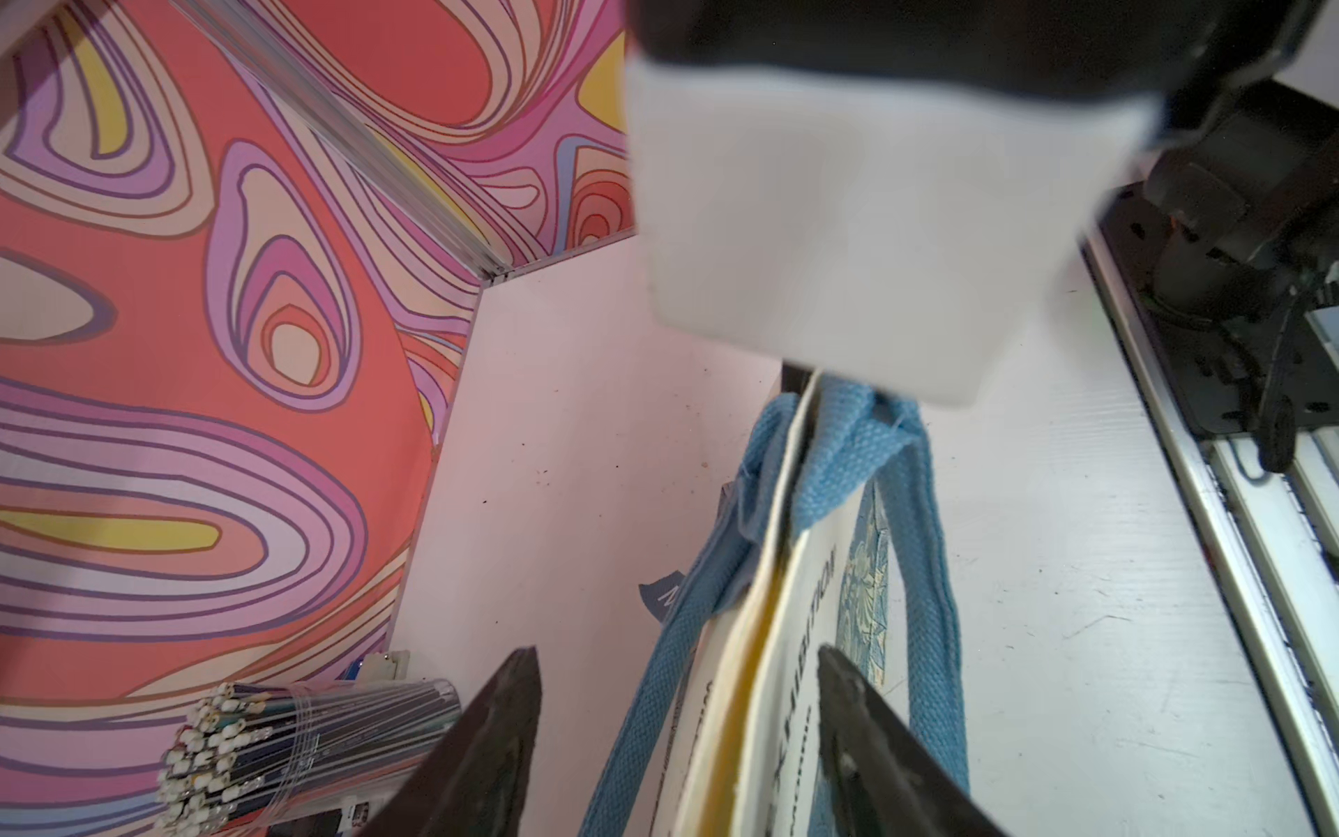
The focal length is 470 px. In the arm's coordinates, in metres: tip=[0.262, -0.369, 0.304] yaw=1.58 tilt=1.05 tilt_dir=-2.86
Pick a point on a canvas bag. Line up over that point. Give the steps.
Canvas bag: pixel (830, 503)
Spot straight below the gripper: (853, 691)
Gap right in the picture ≈ 0.035 m (measured in the arm's xy plane; from this camera angle, the point appears left of the landing spot)
Gap up in the picture ≈ 0.029 m
Picture right, in the arm's axes = (cos(yaw), sin(yaw)) = (cos(1.58), sin(1.58)) = (-0.009, 1.000)
Picture up, in the arm's axes = (-sin(yaw), cos(yaw)) = (-1.000, -0.009)
Move = gap right * picture right + gap up * picture up = 0.035 * (-0.009, 1.000) + 0.029 * (-1.000, -0.009) = (-0.029, 0.035) m
New position = tip + move = (0.262, -0.369) + (-0.029, 0.035) = (0.233, -0.334) m
Length of the move = sqrt((-0.029)^2 + 0.035^2) = 0.045 m
Lined up before the move (within 0.02 m)? 0.045 >= 0.02, so no
